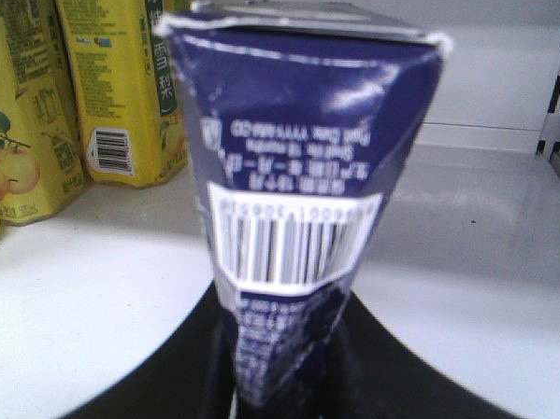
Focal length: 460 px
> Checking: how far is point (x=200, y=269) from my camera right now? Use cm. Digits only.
23.4
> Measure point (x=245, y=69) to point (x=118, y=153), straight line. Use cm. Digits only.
25.6
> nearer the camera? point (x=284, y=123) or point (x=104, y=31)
point (x=284, y=123)
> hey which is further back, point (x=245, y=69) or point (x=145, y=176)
point (x=145, y=176)
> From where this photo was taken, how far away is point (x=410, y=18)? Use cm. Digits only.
33.0
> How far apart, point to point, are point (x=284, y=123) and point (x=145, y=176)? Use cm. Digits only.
25.8
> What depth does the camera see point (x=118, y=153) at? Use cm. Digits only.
29.5
